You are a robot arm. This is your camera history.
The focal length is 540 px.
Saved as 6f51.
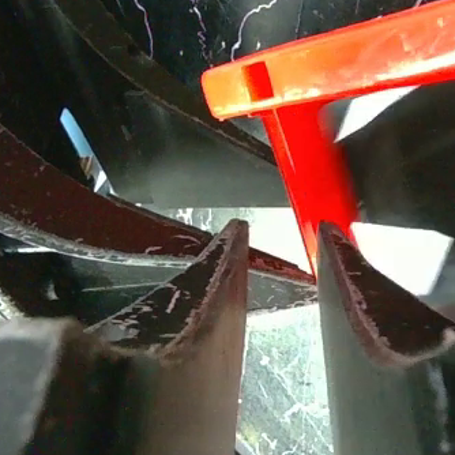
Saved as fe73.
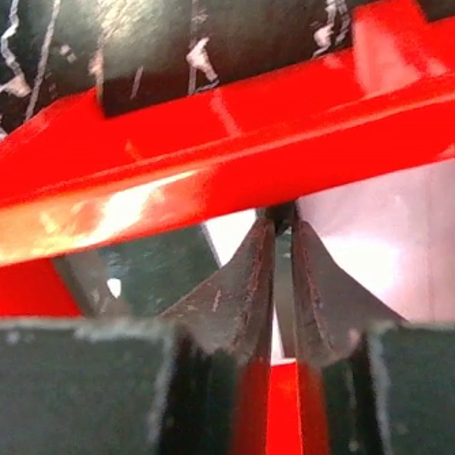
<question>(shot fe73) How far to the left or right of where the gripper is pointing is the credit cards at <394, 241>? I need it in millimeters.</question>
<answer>Right 35 millimeters</answer>
